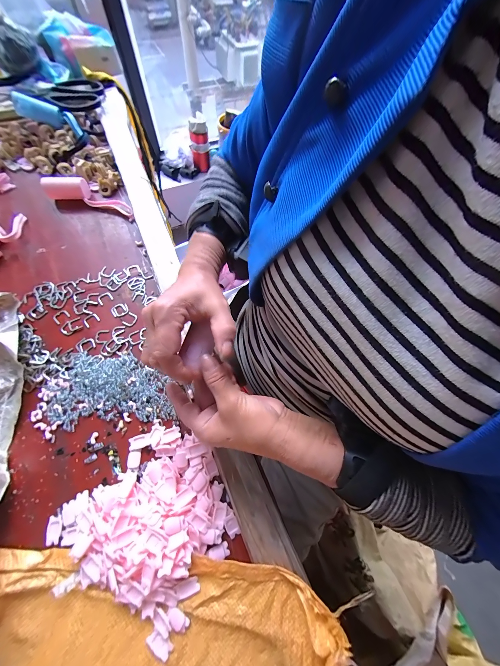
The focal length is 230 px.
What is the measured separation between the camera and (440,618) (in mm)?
468

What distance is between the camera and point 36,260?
362mm

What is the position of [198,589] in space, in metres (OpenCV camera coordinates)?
(-0.051, 0.256, 0.227)

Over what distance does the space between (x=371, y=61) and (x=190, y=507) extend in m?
0.376

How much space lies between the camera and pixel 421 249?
121mm

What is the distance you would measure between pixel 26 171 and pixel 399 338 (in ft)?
2.156

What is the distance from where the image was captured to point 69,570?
230mm

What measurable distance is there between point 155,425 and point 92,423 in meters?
0.077

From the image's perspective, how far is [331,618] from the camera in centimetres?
20.1

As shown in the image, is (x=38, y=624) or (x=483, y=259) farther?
(x=38, y=624)

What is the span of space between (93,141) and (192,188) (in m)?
0.760

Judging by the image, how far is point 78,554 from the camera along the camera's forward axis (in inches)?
8.88

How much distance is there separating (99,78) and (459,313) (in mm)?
722

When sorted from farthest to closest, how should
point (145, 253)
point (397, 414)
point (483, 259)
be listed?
point (145, 253) → point (397, 414) → point (483, 259)

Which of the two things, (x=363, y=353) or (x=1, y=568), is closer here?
(x=363, y=353)

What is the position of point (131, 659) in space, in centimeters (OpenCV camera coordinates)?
(-11.1, 30.5, 21.3)

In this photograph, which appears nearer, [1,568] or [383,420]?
[383,420]

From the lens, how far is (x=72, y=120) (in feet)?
1.414

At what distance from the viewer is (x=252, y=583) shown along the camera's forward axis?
225 millimetres

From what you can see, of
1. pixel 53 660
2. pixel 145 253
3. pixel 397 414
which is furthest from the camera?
pixel 145 253

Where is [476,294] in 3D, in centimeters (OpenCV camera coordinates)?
(10.3, -1.8, 10.4)

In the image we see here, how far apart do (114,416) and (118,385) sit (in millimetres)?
37

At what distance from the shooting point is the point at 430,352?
12.6 centimetres
